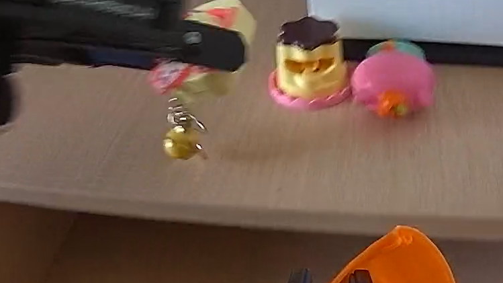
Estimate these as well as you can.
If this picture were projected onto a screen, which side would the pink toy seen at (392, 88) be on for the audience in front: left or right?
right
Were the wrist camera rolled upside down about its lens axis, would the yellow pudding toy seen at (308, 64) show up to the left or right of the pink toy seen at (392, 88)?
right
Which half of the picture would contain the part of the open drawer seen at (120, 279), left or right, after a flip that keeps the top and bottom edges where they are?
right
